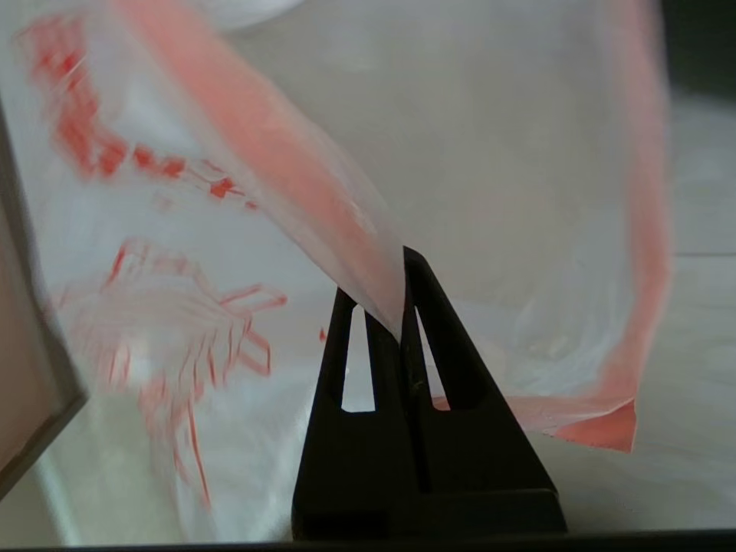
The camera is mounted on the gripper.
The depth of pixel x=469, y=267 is 21 inches.
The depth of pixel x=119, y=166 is 18 inches.
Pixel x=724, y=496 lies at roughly 25 inches from the camera.
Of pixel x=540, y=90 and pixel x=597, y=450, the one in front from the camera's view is pixel x=540, y=90.
